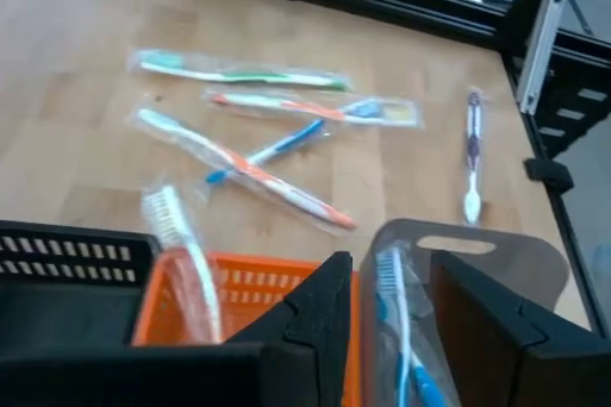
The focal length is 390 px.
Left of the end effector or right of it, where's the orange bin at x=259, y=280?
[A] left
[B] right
A
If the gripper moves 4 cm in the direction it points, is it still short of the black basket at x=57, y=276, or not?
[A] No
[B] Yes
B
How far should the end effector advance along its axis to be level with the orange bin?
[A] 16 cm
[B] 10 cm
B
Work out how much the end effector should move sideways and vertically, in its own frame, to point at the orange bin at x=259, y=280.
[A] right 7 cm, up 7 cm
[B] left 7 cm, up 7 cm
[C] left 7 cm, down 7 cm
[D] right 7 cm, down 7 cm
C
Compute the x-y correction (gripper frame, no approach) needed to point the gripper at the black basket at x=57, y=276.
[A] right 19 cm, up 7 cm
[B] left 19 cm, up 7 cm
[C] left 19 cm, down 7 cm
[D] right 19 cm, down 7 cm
C
